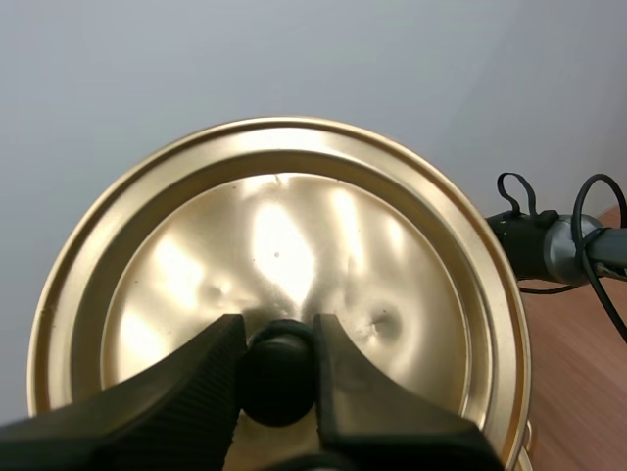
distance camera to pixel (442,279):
148 millimeters
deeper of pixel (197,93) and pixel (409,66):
pixel (409,66)
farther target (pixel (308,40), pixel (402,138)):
pixel (402,138)
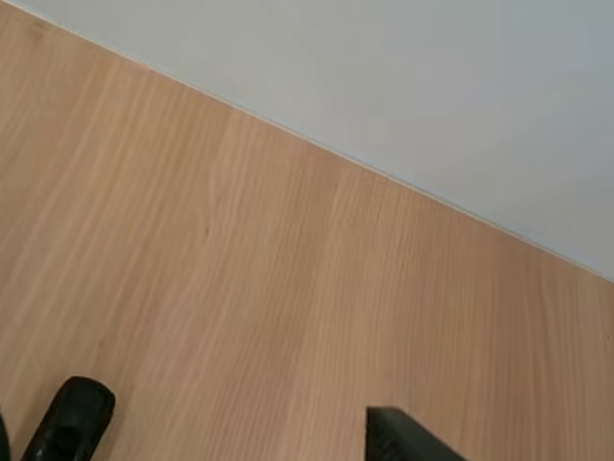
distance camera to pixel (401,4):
349 millimeters
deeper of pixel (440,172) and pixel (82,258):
pixel (440,172)
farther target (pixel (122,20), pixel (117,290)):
pixel (122,20)
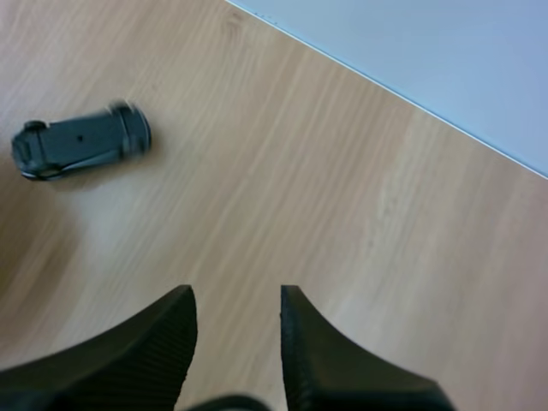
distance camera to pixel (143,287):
186 millimeters
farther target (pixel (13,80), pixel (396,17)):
pixel (396,17)
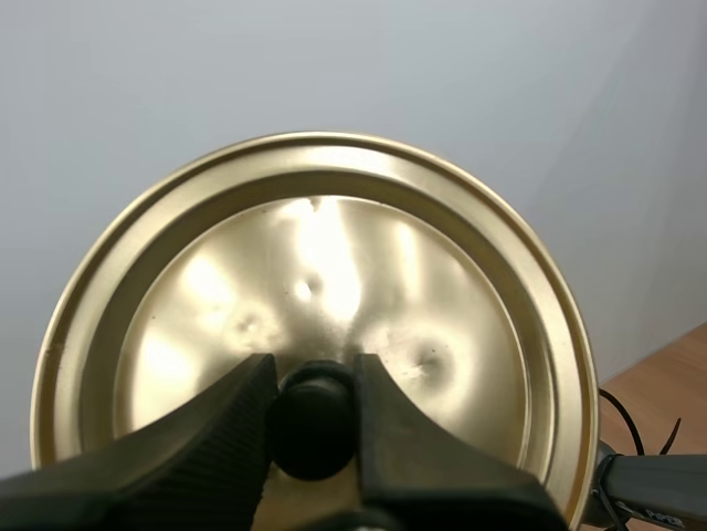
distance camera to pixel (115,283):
141 millimeters
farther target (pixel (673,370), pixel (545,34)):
pixel (673,370)
